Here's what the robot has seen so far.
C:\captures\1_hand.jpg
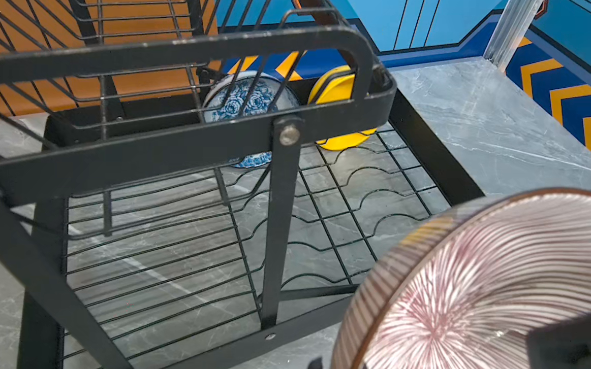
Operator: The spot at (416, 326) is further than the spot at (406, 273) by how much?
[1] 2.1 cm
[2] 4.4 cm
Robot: 2
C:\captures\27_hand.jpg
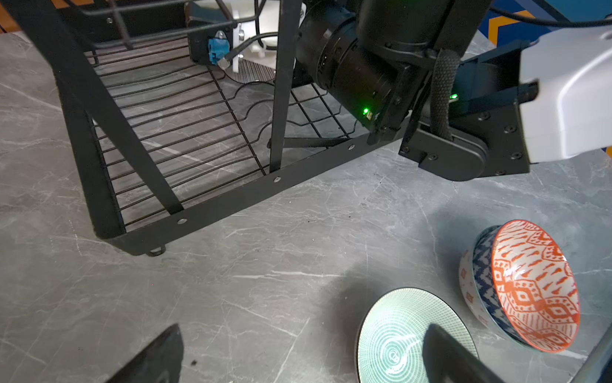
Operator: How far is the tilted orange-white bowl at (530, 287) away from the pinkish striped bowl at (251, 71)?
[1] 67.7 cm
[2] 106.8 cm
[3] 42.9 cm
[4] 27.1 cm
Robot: 3
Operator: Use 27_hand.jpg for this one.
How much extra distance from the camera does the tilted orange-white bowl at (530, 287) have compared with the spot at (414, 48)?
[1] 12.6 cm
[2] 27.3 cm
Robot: 1
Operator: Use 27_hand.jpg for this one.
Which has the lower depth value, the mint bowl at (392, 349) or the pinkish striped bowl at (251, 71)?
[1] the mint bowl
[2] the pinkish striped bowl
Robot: 1
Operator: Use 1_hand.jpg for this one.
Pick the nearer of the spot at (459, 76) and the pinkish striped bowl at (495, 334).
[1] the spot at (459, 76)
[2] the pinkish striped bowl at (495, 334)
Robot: 2
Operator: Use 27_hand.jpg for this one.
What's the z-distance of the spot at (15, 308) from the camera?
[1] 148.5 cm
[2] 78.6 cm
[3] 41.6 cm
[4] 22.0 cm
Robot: 4
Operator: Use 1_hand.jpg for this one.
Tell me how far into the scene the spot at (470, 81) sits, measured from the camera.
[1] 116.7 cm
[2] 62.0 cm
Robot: 2
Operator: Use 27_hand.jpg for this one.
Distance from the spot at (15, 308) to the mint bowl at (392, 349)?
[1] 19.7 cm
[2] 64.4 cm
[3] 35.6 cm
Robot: 3
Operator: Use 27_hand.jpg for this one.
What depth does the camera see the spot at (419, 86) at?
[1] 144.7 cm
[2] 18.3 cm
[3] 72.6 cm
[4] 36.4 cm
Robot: 2
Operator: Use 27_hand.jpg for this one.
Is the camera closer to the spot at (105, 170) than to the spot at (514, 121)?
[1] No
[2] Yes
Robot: 1
